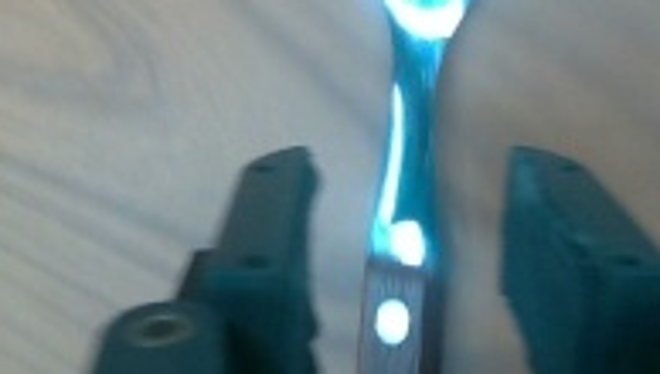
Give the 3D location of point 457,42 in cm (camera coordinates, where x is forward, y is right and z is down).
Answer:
(13.2, 2.3, -2.6)

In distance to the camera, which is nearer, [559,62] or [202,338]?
[202,338]

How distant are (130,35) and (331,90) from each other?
1.72 inches

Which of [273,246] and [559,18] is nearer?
[273,246]

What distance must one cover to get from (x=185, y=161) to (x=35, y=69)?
39 millimetres

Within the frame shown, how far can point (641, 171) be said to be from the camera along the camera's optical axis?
0.416 ft

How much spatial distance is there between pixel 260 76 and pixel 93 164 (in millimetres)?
42

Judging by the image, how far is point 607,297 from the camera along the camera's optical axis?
0.237 feet

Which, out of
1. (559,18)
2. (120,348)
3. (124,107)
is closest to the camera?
(120,348)

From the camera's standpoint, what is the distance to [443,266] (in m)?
0.138

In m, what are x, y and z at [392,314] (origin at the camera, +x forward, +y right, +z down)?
(0.136, 0.012, 0.023)

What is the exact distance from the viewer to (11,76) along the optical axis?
159 mm

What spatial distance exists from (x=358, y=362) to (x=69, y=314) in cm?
6.6

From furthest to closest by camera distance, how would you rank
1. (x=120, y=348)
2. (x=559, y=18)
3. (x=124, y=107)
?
(x=124, y=107) → (x=559, y=18) → (x=120, y=348)

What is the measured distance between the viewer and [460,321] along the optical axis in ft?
0.456

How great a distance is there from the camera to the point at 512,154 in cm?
12.4

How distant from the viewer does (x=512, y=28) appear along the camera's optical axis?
13.0 cm

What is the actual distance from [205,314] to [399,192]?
69 mm

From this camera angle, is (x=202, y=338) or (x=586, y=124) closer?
(x=202, y=338)

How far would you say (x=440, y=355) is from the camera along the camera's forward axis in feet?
0.459

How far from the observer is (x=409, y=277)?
0.445 feet

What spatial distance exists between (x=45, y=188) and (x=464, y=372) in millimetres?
95

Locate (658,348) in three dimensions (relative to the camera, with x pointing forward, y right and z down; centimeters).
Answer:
(7.3, 3.3, 1.6)
